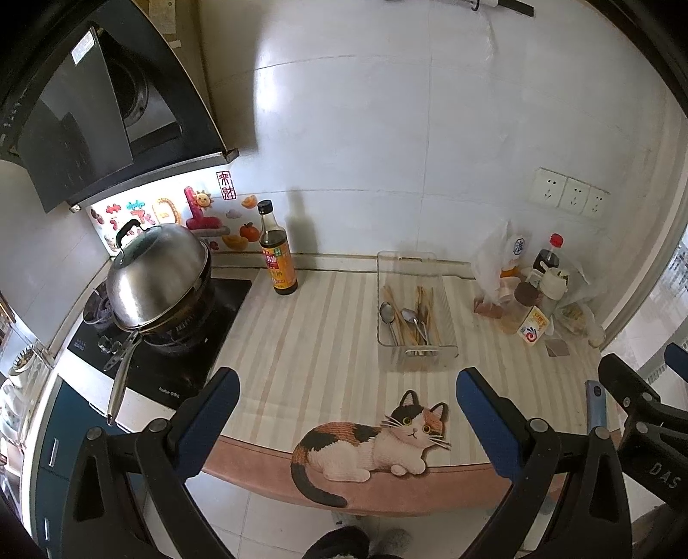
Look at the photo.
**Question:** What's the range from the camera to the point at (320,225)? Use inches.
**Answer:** approximately 24.8 inches

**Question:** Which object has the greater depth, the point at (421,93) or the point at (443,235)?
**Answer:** the point at (443,235)

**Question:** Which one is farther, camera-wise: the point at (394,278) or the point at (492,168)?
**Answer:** the point at (394,278)

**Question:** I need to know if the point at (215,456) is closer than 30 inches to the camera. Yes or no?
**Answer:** yes

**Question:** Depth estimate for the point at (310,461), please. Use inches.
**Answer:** approximately 15.1 inches

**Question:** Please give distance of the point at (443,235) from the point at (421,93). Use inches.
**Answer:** approximately 13.4 inches

